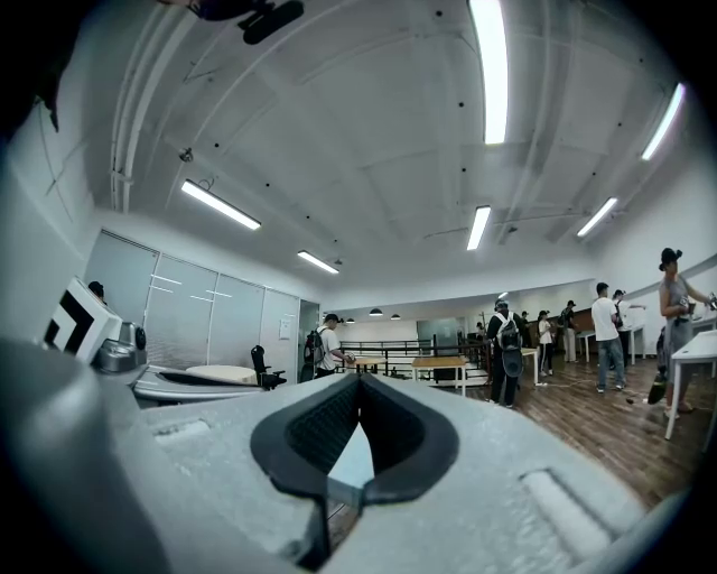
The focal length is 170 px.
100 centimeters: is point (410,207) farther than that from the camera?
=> yes
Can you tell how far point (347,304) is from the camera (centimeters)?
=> 503.3 centimeters
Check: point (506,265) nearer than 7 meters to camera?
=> yes
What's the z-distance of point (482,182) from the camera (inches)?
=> 86.3 inches
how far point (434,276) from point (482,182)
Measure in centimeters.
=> 247.2 centimeters
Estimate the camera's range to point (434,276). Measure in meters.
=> 4.183 meters
